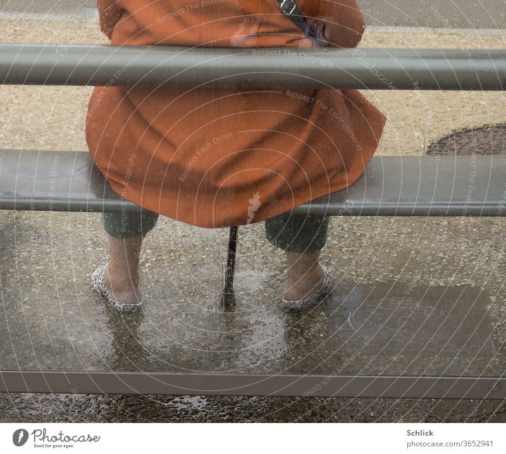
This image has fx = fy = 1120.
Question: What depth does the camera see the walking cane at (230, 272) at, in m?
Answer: About 2.86m.

